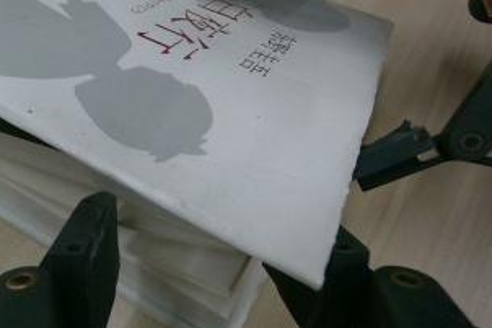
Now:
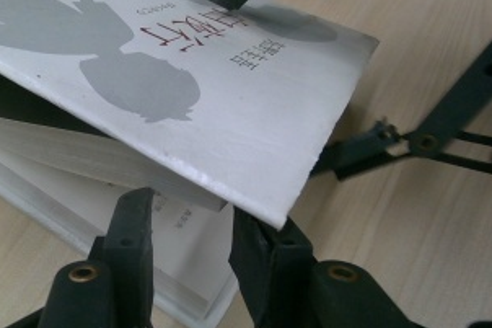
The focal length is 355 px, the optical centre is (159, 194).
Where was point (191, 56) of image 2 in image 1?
moved
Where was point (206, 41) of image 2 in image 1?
moved
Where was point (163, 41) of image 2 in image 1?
moved
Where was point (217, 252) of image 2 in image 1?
hidden
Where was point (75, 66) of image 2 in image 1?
moved
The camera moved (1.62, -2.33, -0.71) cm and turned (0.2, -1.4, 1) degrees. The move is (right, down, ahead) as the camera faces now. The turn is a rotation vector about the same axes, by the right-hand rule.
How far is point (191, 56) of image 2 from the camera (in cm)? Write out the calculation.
Same point in image 1: it moved, so can't triangulate
Estimated depth ≈ 9.8 cm
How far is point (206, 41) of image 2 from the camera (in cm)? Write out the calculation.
Same point in image 1: it moved, so can't triangulate
Estimated depth ≈ 10.9 cm
